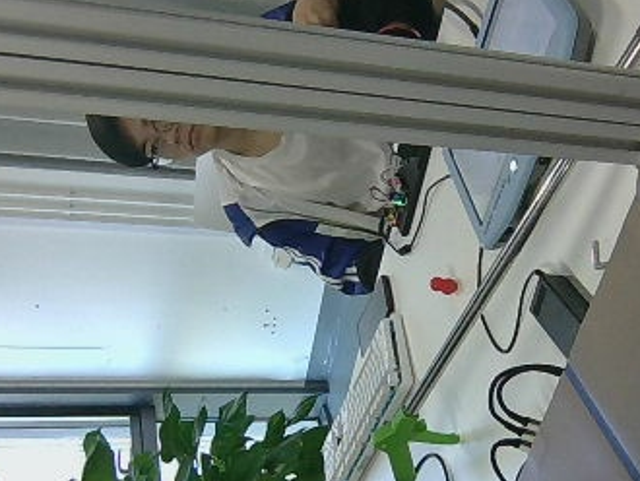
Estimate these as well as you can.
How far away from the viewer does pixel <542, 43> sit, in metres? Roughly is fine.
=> 0.94 m
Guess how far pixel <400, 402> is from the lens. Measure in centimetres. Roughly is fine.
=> 136 cm
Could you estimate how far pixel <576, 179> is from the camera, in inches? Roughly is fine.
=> 36 in
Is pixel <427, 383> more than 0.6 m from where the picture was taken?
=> Yes
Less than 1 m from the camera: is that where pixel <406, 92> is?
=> Yes
